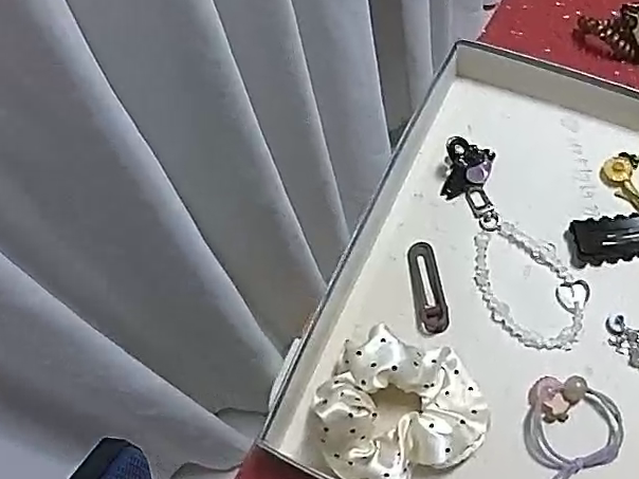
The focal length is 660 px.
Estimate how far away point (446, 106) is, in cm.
44.3
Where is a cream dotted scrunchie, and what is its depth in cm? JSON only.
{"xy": [451, 420], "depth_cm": 33.2}
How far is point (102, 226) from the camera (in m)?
0.432
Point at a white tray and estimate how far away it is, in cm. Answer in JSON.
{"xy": [550, 124], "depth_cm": 43.3}
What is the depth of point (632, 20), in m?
0.447
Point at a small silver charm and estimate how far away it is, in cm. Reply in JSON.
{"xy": [626, 338], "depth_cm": 36.5}
